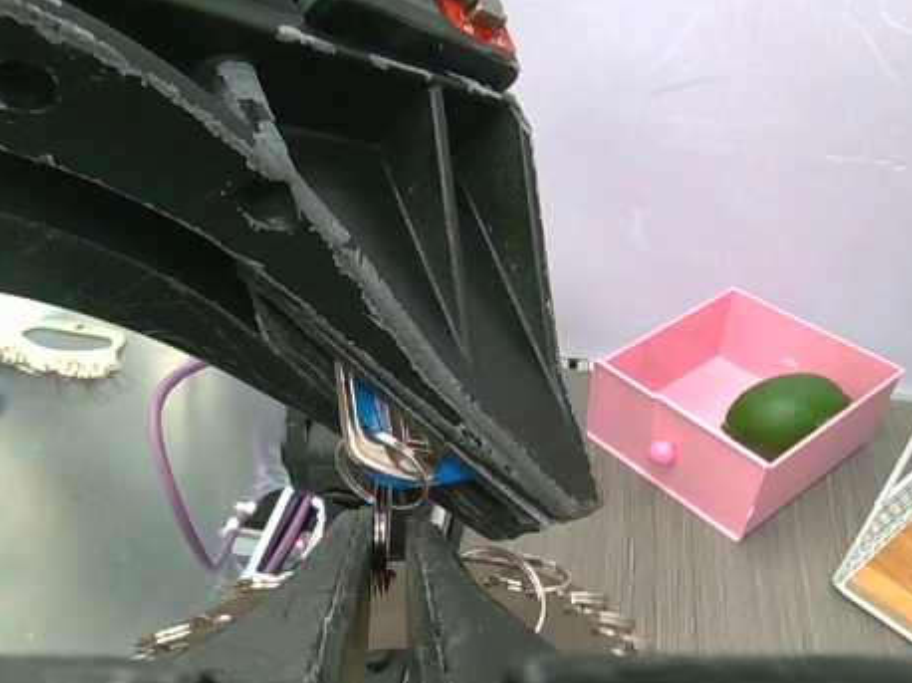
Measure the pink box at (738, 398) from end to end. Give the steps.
Actual size ≈ 16.5 cm
Edge pixels: (648, 334), (833, 466)
Size in the image = √((833 - 648)² + (466 - 334)²) = 227 px
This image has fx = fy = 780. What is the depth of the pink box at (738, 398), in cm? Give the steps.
Depth = focal length · actual size / size in the image = 780 · 16.5 / 227 = 56.7 cm
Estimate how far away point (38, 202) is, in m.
0.109
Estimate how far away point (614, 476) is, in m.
0.597
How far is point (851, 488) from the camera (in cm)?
57.4
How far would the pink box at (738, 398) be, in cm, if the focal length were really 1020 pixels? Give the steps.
Depth = focal length · actual size / size in the image = 1020 · 16.5 / 227 = 74.1 cm
